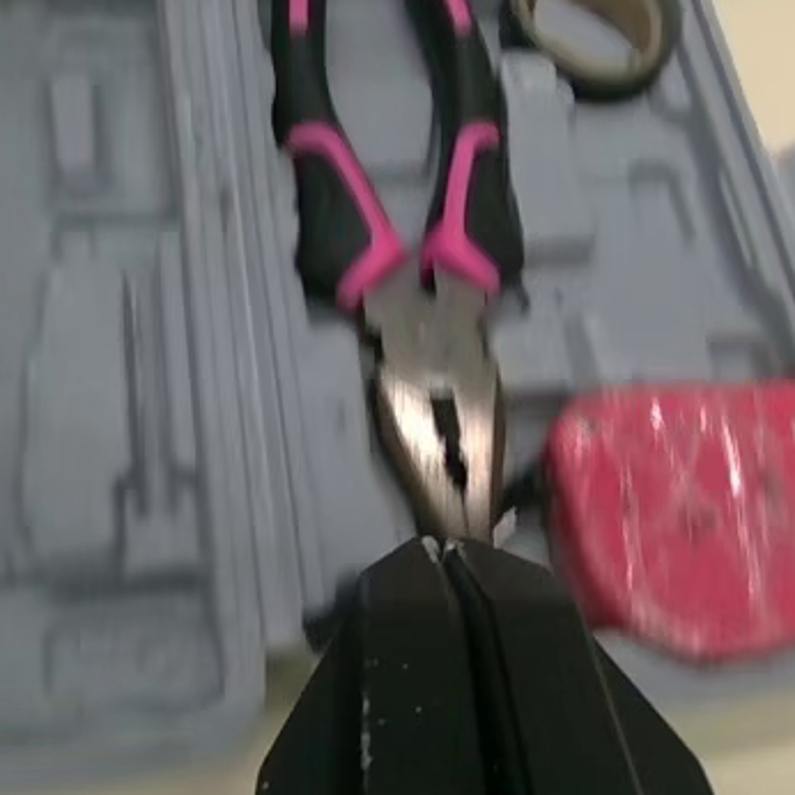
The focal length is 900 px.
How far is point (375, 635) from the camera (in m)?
0.07
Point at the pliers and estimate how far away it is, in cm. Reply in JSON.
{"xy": [437, 387], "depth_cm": 18.3}
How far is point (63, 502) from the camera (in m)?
0.17
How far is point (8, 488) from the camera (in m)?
0.17
